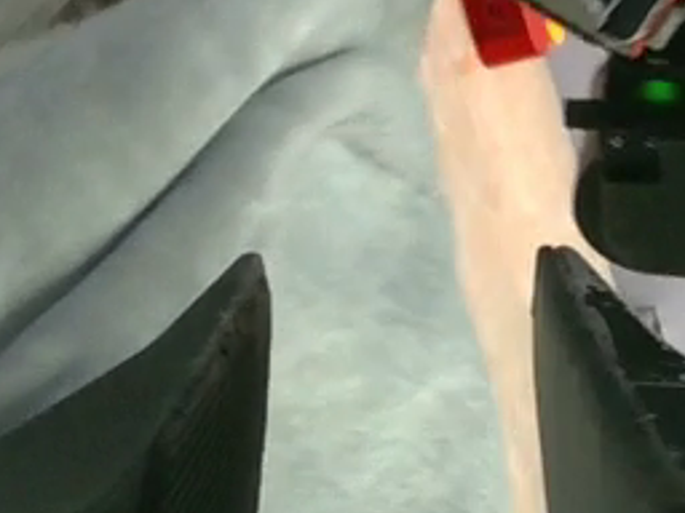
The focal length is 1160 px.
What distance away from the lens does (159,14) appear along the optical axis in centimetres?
18.6

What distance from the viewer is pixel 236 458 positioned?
116mm

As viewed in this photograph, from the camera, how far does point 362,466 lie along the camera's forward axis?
265 mm

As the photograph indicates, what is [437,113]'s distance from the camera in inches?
21.79

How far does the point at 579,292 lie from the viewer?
0.12 m

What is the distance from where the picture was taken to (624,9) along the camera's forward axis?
0.804 ft

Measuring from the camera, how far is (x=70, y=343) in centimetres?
18.9
